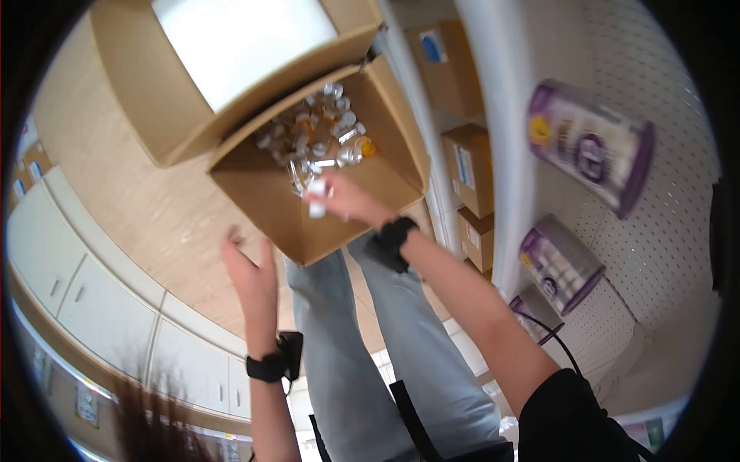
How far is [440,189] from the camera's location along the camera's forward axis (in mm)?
658

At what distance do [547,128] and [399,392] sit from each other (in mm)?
420

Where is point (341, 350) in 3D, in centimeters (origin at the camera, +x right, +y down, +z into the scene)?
(-4.8, 21.3, 40.5)

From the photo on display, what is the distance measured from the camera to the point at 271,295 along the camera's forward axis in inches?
10.02

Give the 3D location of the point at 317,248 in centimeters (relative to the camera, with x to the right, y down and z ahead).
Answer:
(-10.2, 2.4, 47.8)

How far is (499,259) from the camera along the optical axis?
1.418 feet

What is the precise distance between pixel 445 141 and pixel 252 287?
0.573 meters

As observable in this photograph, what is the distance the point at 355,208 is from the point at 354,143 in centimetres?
44.3

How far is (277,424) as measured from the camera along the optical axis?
0.204 metres

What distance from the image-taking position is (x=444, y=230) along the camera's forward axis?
77.3cm

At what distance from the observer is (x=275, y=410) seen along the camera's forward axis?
0.682 ft

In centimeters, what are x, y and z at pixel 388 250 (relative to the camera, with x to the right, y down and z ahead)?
(2.6, 1.8, 29.8)

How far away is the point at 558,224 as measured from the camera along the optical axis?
332mm

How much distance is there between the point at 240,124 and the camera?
1.076 ft

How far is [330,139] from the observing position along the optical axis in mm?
620
